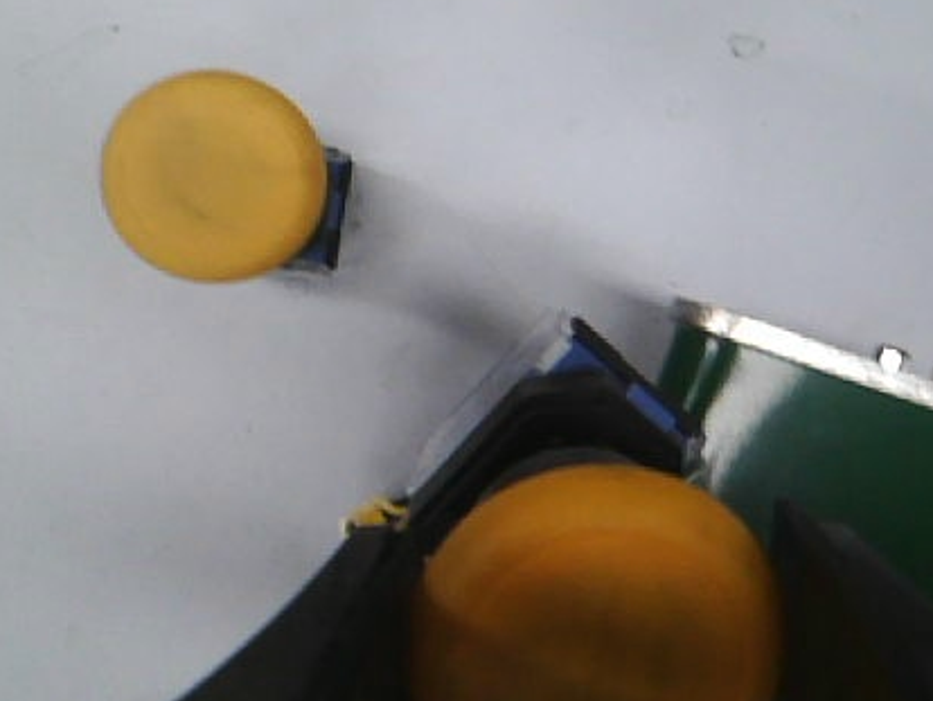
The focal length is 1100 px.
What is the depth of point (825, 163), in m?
0.29
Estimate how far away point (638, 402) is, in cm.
14.4
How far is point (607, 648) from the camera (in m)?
0.11
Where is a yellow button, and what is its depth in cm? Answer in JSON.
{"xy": [212, 170], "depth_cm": 19.5}
